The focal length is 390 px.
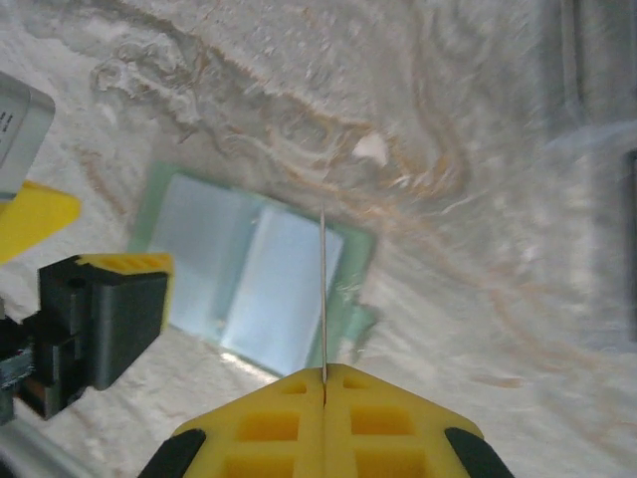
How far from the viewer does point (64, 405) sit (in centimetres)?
16.0

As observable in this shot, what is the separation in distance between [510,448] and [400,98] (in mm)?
205

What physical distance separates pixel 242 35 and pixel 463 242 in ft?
0.64

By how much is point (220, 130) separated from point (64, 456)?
0.903ft

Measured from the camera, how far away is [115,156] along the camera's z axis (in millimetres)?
287

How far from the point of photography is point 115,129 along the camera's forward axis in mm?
287

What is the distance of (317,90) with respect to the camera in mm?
242

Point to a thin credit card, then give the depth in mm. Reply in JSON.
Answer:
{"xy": [281, 289], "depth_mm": 248}

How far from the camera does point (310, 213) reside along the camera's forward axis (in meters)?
0.24

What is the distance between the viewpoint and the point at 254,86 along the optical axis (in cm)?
25.5

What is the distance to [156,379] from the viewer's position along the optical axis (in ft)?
0.90

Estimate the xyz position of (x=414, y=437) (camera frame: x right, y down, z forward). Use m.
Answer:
(0.015, 0.031, 0.061)

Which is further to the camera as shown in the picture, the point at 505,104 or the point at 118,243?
the point at 118,243

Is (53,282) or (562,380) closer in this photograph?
(53,282)

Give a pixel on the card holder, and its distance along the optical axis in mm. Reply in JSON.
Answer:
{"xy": [249, 284], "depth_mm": 254}

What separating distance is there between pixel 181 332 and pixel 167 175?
0.360 feet

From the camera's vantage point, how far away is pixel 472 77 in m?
0.22

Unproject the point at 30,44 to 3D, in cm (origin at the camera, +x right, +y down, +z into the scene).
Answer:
(-23.5, -15.8, 31.2)

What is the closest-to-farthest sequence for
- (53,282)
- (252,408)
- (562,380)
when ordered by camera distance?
(252,408) → (53,282) → (562,380)
